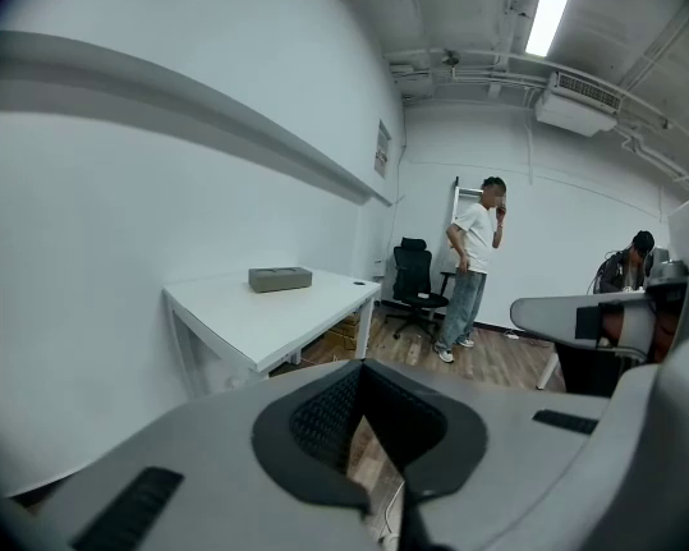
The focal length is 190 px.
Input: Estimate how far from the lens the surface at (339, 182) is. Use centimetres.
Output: 155.9 centimetres
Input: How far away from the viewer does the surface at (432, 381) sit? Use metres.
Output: 0.079 metres
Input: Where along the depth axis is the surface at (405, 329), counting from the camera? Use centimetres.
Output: 221.5 centimetres
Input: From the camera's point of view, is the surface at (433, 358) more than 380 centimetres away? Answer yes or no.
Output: no
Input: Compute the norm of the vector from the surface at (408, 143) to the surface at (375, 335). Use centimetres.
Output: 266.0 centimetres
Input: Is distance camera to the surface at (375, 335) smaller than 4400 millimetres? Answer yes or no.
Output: yes
